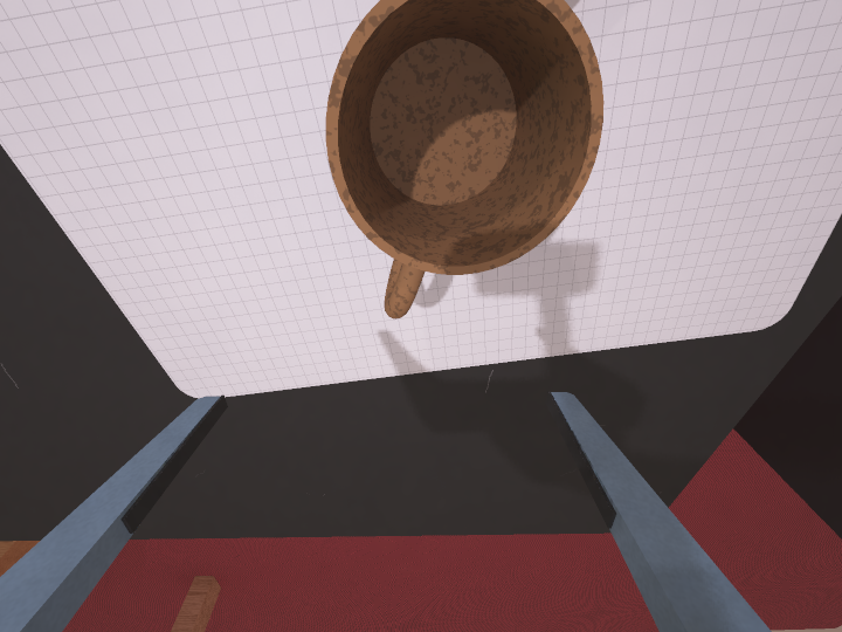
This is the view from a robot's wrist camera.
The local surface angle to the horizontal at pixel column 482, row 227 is 88°.
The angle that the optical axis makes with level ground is 57°.
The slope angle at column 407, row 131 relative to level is 0°.
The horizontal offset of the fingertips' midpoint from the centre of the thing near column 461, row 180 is 60 mm.
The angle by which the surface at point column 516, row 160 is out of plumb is 3°.
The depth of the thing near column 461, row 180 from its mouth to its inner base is 71 mm.
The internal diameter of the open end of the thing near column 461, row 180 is 75 mm.
